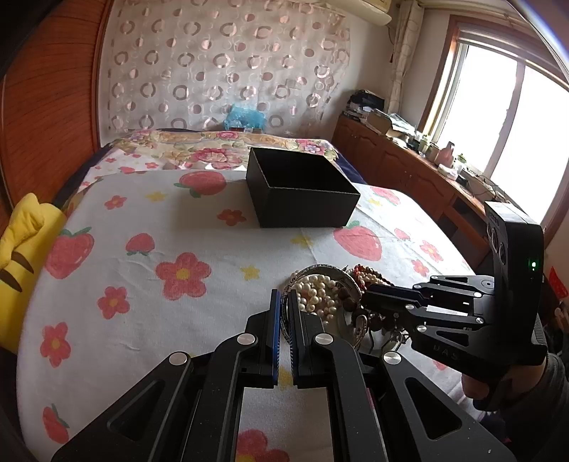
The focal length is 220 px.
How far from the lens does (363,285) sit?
0.208m

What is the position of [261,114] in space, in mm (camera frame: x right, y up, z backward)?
(-208, 1192, -1807)

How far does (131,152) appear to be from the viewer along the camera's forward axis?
32.23 inches

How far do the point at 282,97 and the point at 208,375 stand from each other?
221.2cm

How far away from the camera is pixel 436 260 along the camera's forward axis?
0.308m

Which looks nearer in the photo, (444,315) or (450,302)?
(444,315)

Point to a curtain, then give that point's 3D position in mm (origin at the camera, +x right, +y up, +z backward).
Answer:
[227, 64], at (-489, 1545, -1391)

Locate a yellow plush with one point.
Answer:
(21, 248)

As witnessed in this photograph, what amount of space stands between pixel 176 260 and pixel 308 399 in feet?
0.572

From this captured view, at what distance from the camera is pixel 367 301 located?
0.584 ft

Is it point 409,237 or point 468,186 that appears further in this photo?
point 468,186

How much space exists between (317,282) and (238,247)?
0.091 metres

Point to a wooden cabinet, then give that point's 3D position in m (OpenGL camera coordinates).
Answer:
[408,166], at (0.910, 0.545, -1.341)

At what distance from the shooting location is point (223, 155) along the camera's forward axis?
1059 millimetres

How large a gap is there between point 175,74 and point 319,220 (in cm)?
199.7

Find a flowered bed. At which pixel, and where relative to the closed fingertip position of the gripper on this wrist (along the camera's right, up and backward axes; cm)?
[213,149], offset (-39.1, 54.2, -95.9)

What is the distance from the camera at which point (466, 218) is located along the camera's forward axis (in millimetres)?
986

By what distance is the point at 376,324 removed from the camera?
173 mm

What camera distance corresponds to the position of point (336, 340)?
0.078 metres

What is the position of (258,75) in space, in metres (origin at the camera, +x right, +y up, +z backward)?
(-0.236, 1.507, -1.561)

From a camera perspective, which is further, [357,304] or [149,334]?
[357,304]
